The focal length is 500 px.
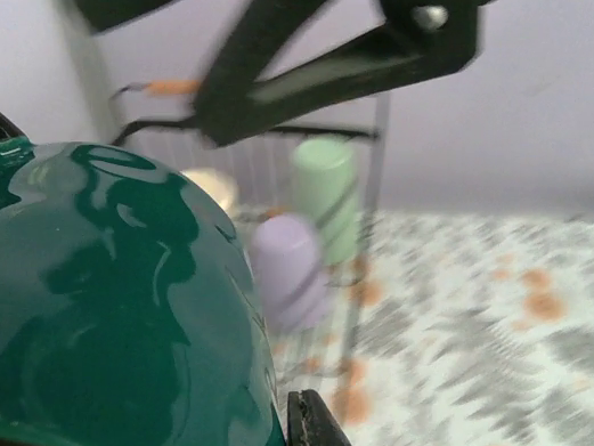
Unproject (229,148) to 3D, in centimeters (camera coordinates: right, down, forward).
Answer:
(-9.2, -9.9, 66.2)

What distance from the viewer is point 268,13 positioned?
0.345 feet

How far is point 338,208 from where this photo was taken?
54.3 cm

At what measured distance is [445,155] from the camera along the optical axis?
2.277 ft

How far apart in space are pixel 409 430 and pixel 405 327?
117 mm

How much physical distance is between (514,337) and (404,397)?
0.14 m

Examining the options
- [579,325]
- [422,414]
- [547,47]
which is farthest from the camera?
[547,47]

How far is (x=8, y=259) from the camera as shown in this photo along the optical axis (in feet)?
0.25

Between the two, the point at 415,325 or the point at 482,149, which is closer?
the point at 415,325

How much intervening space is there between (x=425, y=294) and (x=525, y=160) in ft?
0.83

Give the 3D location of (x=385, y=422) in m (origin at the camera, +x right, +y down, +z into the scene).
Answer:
(0.083, 0.189, 0.468)

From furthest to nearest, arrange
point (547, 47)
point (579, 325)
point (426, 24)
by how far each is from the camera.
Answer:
point (547, 47) → point (579, 325) → point (426, 24)

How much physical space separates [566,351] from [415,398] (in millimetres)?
166

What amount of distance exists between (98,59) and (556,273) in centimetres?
63.4

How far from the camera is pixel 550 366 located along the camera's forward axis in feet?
1.66

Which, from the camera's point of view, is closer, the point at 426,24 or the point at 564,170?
the point at 426,24

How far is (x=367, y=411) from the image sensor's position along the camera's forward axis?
47.6 cm

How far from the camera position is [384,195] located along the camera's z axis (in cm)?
74.7

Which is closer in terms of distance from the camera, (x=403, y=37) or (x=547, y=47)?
(x=403, y=37)

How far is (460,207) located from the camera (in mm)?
747

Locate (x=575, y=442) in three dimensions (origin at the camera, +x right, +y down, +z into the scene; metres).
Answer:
(0.246, 0.195, 0.450)

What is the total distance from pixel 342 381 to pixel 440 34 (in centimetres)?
42.8

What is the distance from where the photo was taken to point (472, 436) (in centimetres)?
45.6
